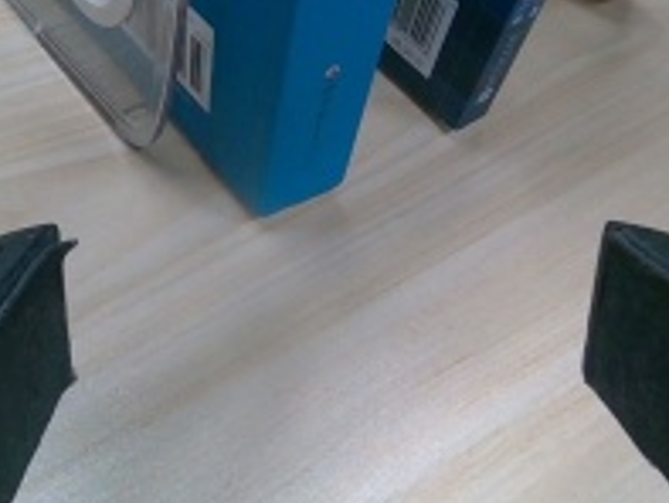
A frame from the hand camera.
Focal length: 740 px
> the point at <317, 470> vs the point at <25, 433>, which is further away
Of the point at <317, 470> and the point at <25, 433>, the camera is farther from the point at <317, 470>.
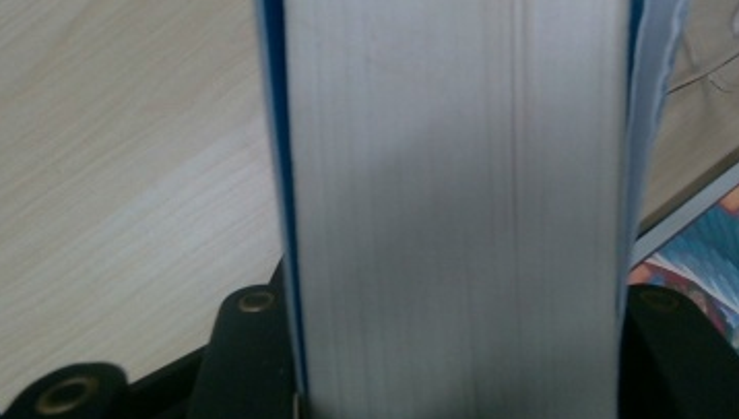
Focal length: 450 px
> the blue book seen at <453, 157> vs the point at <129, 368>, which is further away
Of the blue book seen at <453, 157> and the point at <129, 368>, the camera is farther from the point at <129, 368>.
